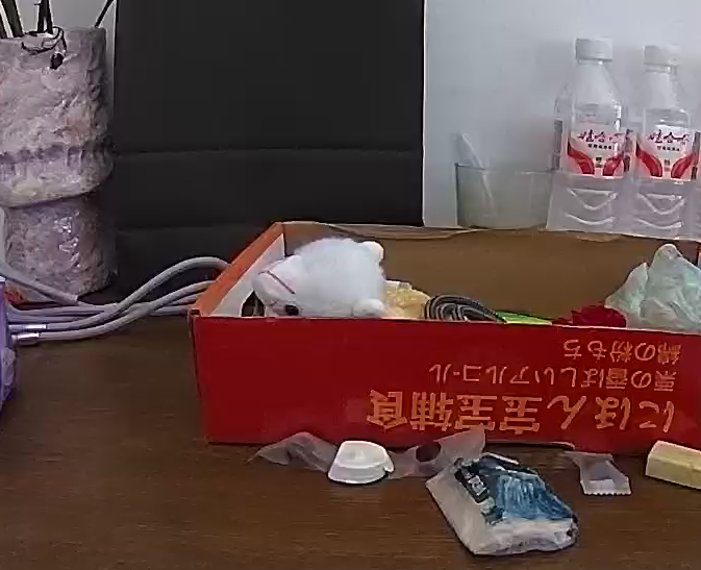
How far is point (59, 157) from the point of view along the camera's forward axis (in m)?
0.624

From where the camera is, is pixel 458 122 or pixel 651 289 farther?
pixel 458 122

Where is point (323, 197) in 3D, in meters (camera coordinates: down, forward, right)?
(-0.069, 0.608, -0.022)

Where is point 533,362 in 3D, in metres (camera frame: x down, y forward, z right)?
(0.035, 0.359, 0.086)

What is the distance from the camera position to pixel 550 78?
67.1 centimetres

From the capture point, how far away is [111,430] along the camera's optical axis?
41.2 cm

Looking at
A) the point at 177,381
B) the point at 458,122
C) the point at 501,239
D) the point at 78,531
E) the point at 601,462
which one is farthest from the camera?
the point at 458,122

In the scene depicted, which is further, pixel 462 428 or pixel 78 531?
pixel 462 428

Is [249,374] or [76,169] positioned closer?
[249,374]

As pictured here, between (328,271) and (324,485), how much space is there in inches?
3.90

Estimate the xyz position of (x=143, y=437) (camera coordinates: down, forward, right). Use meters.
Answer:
(0.078, 0.404, -0.113)

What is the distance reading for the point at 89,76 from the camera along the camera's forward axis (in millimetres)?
626

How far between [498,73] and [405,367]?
40.0 cm

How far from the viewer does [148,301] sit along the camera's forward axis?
59.4cm

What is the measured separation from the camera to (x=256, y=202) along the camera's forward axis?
61.5 cm

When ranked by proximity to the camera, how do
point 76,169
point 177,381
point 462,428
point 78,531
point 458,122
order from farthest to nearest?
1. point 458,122
2. point 76,169
3. point 177,381
4. point 462,428
5. point 78,531

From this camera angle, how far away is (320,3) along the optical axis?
574mm

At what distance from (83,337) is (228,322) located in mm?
236

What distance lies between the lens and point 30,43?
588mm

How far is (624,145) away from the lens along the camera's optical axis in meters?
0.630

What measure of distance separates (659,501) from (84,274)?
52.2 centimetres

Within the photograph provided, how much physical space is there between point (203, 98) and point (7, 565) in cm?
40.7
